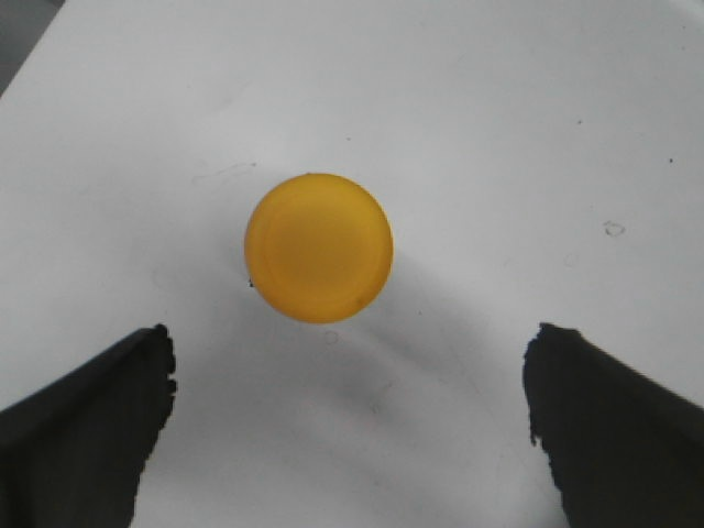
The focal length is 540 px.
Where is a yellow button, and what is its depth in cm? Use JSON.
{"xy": [319, 241], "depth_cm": 13.8}
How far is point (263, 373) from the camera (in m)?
0.21
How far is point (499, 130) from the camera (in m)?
0.23
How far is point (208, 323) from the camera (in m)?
0.20
